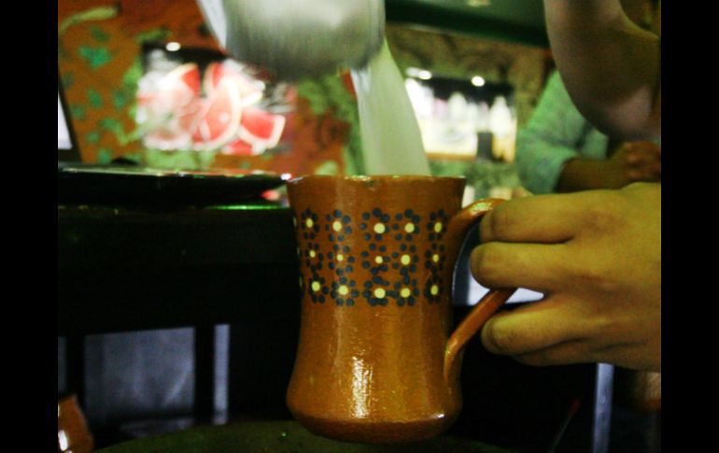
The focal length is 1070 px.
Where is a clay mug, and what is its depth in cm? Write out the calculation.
Position in the image: (380, 304)
Edges: (374, 441), (386, 176)
Apparent span = sqrt((386 - 374)^2 + (441 - 176)^2) = 265 px
Physical span ≈ 13.5 cm
Depth = focal length * physical span / apparent span = 1070 * 13.5 / 265 = 54.5 cm
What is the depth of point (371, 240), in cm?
54.1
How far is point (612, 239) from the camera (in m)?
0.533
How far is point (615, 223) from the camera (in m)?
0.532
